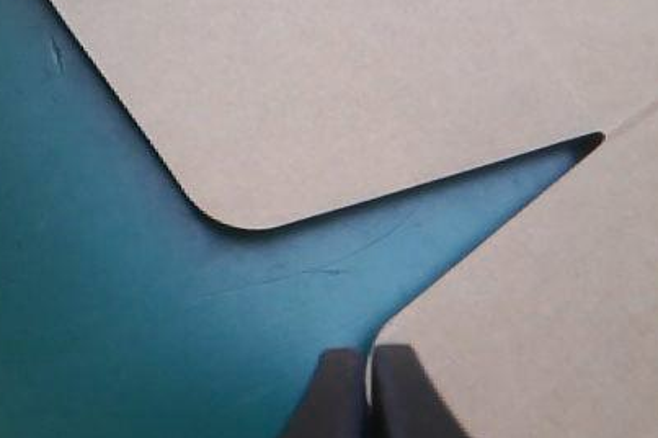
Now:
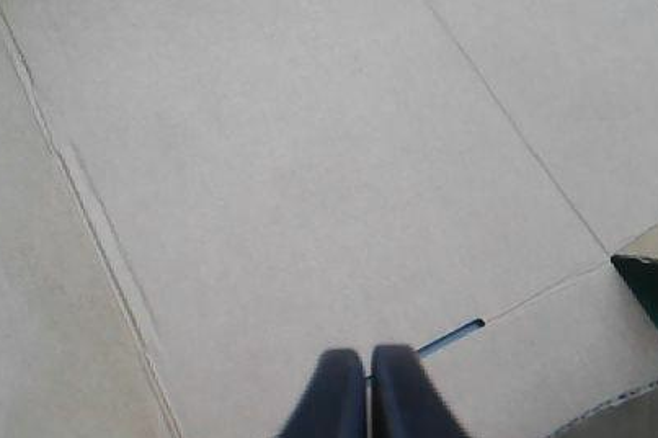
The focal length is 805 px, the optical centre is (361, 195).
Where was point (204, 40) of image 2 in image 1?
out of view
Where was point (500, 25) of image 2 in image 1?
out of view
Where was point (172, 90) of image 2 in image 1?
out of view
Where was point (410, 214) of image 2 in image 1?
out of view
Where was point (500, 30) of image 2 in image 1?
out of view
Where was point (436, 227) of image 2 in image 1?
out of view
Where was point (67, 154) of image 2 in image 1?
out of view
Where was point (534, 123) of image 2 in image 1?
out of view
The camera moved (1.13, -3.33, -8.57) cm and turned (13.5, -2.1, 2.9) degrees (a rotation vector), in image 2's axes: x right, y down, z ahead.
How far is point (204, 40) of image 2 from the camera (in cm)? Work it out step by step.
In image 1: out of view, so can't triangulate
Depth by eye ≈ 35.1 cm
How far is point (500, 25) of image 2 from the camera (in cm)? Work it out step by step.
In image 1: out of view, so can't triangulate
Depth by eye ≈ 36.9 cm
